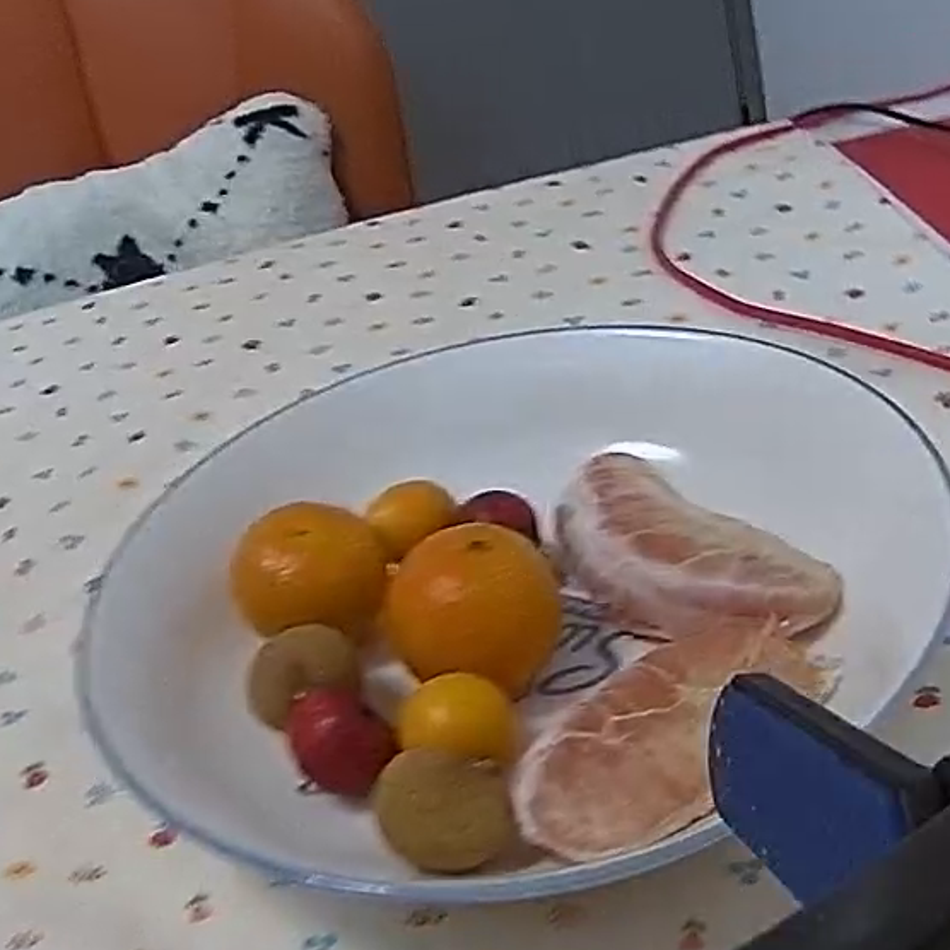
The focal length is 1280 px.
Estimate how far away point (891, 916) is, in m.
0.067
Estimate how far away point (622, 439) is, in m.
0.356
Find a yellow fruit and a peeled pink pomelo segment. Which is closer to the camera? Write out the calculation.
Yellow fruit: at (463, 715), depth ≈ 26.1 cm
Peeled pink pomelo segment: at (663, 561), depth ≈ 28.7 cm
Depths: 26.1 < 28.7
Closer to the camera: yellow fruit
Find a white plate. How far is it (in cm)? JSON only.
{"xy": [786, 445], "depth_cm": 31.8}
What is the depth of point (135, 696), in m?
0.290
